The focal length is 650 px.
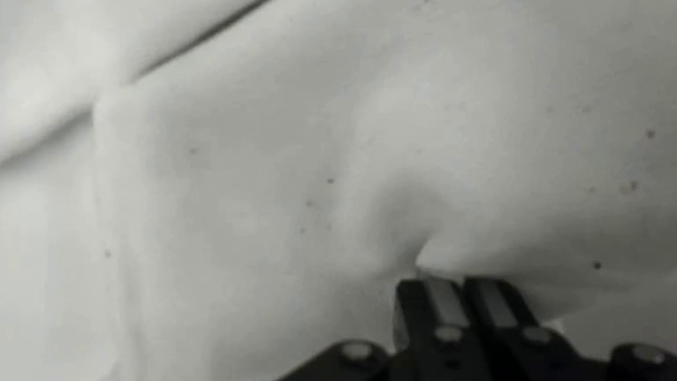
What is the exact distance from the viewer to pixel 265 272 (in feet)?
0.520

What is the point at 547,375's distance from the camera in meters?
0.115

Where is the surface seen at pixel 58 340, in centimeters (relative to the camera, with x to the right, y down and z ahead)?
(-7.4, 4.0, 16.9)

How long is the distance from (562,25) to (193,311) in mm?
108

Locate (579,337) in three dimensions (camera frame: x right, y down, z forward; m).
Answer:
(0.070, 0.043, 0.188)

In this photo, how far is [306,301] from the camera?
161 mm

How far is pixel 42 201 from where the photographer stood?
0.158 m

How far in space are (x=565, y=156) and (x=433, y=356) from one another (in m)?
0.054

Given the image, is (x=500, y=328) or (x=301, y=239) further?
(x=301, y=239)

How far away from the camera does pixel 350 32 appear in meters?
0.139

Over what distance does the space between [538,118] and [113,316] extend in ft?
0.378

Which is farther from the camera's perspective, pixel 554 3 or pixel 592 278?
pixel 592 278

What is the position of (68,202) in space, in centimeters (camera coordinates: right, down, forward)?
(-6.7, 0.3, 15.9)

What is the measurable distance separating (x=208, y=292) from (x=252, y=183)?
3.1cm

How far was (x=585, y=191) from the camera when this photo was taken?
0.471ft

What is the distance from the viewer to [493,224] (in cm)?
14.6

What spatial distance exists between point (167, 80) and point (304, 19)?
3.2 cm

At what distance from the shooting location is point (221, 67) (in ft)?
0.458

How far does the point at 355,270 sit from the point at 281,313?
0.073ft

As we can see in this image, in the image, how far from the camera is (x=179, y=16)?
13.9 cm
